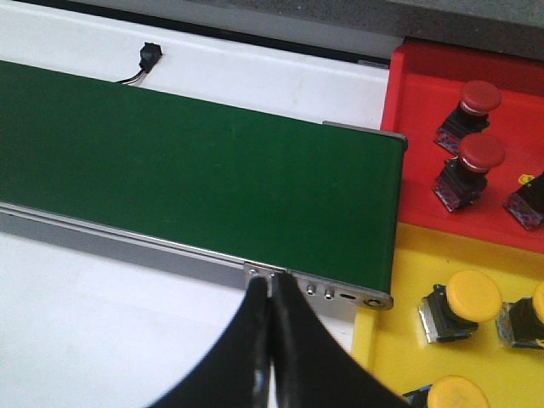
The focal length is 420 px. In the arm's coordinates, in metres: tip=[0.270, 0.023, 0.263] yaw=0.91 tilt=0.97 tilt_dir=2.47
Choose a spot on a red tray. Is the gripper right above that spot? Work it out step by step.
Red tray: at (416, 127)
Spot straight below the gripper: below the picture
Error right in the picture ≈ 0.164 m
Error up in the picture ≈ 0.293 m
Picture right, in the arm's axes = (cos(yaw), sin(yaw)) = (cos(0.91), sin(0.91)) = (0.614, 0.790)
Picture up, in the arm's axes = (-sin(yaw), cos(yaw)) = (-0.790, 0.614)
Move = error right * picture right + error up * picture up = 0.164 * (0.614, 0.790) + 0.293 * (-0.790, 0.614) = (-0.131, 0.309) m
Goal = tip + move = (0.270, 0.023) + (-0.131, 0.309) = (0.139, 0.332) m
Length of the move = sqrt((-0.131)^2 + 0.309^2) = 0.336 m
Lined up (within 0.02 m)? 0.336 >= 0.02, so no
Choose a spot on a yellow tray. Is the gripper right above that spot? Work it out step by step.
Yellow tray: at (387, 349)
Spot straight below the gripper: below the picture
Error right in the picture ≈ 0.094 m
Error up in the picture ≈ 0.055 m
Picture right, in the arm's axes = (cos(yaw), sin(yaw)) = (cos(0.91), sin(0.91)) = (0.614, 0.790)
Picture up, in the arm's axes = (-sin(yaw), cos(yaw)) = (-0.790, 0.614)
Move = error right * picture right + error up * picture up = 0.094 * (0.614, 0.790) + 0.055 * (-0.790, 0.614) = (0.014, 0.108) m
Goal = tip + move = (0.270, 0.023) + (0.014, 0.108) = (0.284, 0.131) m
Length of the move = sqrt(0.014^2 + 0.108^2) = 0.109 m
Lined up (within 0.02 m)? 0.109 >= 0.02, so no
